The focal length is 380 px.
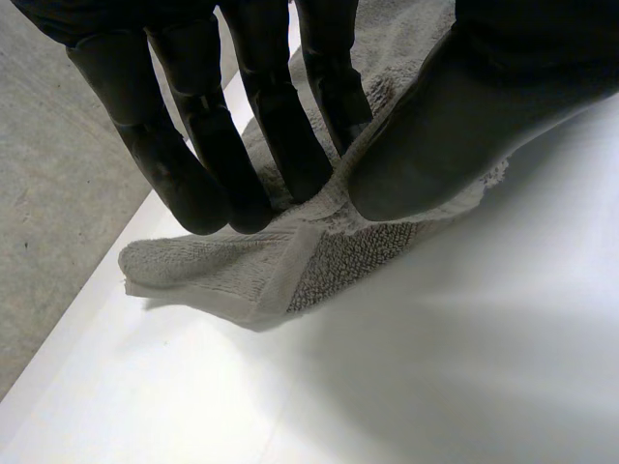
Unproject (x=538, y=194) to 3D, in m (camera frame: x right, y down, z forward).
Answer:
(0.104, -0.018, 0.171)

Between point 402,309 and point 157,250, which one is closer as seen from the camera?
point 402,309

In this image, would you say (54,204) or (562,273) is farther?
(54,204)

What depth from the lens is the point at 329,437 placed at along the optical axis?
16.0 cm

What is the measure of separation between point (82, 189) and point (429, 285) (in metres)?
0.616

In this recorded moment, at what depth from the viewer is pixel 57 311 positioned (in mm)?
586

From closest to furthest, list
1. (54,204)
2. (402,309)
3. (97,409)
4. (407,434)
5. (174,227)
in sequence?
(407,434) → (402,309) → (97,409) → (174,227) → (54,204)

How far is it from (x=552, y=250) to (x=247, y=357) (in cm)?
16.9

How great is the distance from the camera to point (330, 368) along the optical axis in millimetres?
182

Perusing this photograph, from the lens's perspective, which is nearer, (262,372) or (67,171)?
(262,372)

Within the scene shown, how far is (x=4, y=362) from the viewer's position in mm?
546

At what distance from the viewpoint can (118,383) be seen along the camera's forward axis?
31.7cm

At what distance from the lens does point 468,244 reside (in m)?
0.177

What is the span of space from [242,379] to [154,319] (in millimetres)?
163

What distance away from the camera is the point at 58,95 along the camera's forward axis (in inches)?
23.24

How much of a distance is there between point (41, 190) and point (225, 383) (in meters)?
0.527

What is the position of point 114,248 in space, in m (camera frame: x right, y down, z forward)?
(-0.318, 0.022, 0.614)

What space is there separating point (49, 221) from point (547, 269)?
66.0 cm

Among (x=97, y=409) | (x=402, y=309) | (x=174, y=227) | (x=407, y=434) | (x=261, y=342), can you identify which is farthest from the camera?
(x=174, y=227)

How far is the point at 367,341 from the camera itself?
178 millimetres

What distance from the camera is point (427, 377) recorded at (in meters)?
0.150

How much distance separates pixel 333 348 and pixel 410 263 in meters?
0.057

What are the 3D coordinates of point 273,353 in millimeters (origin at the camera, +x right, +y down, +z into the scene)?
(-21, 67, 215)
